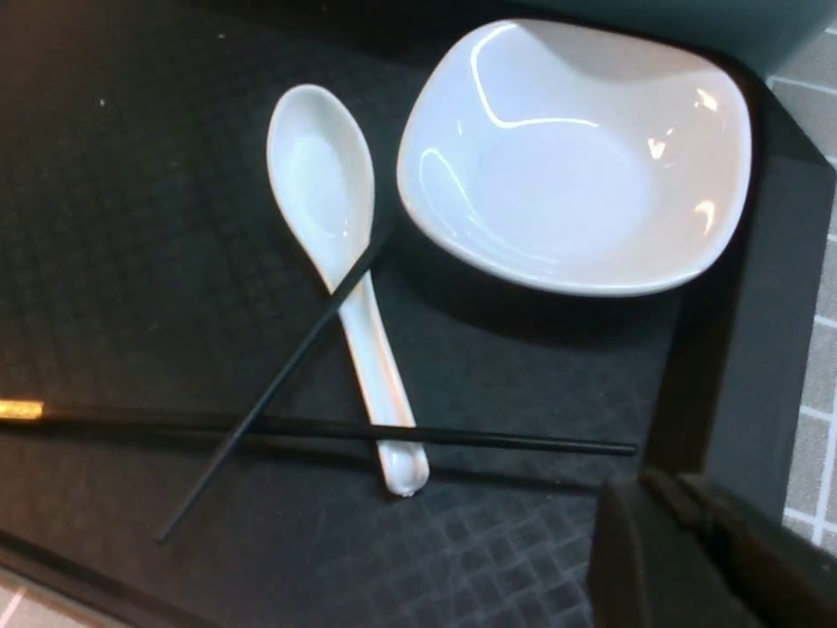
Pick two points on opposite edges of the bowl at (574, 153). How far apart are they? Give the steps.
True span ≈ 13.1 cm
Edge pixels: (406, 127), (746, 195)
Apparent span = √((746 - 406)² + (195 - 127)²) = 347 px
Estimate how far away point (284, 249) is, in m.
0.329
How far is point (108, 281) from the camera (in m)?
0.325
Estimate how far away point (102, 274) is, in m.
0.326
